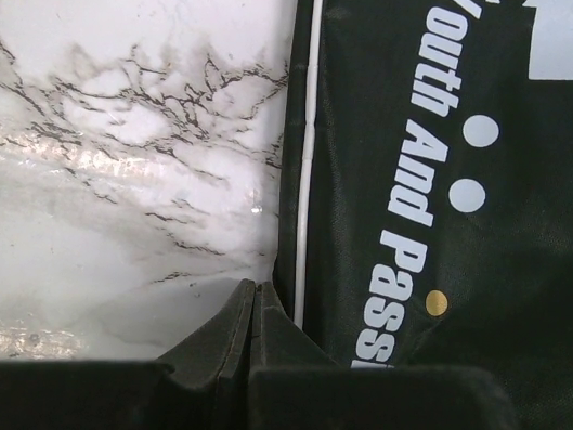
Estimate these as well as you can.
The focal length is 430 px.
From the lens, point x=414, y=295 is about 14 cm away.
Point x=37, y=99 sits 13 cm from the camera.
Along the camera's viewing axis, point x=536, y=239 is 14 cm out.
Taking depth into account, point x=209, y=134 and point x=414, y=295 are 9 cm apart.
